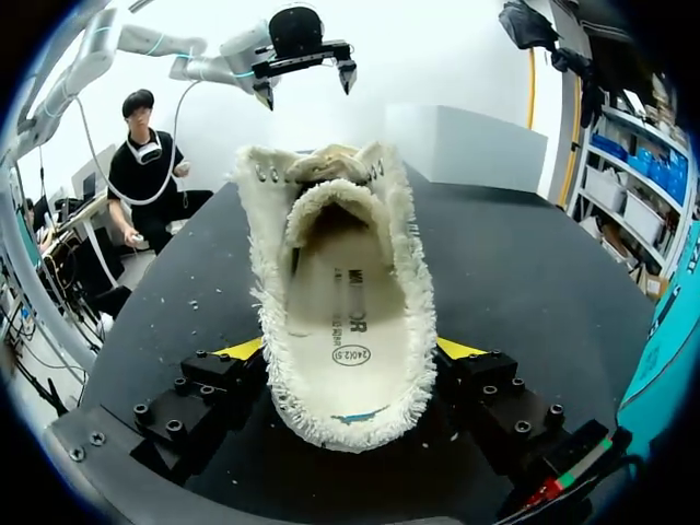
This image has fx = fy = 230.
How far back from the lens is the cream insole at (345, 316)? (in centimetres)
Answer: About 11.4 cm
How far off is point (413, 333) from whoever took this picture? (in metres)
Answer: About 0.083 m
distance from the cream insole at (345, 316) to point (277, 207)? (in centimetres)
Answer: About 7.1 cm
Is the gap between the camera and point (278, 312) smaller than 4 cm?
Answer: No
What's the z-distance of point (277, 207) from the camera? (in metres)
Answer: About 0.124 m
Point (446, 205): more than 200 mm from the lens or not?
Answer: Yes
